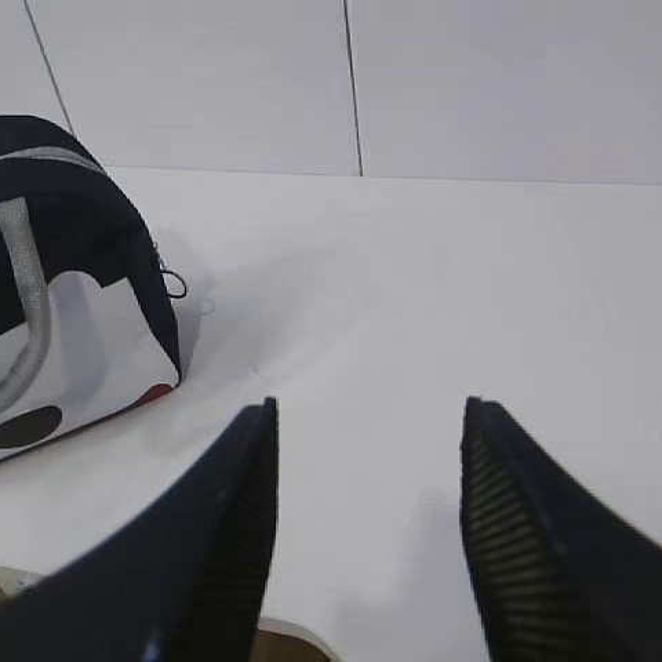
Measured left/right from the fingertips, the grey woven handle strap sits 209 mm to the left.
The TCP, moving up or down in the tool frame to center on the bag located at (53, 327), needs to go 134 mm down.
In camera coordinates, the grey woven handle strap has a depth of 414 mm.
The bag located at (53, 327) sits 409 mm from the gripper's fingertips.
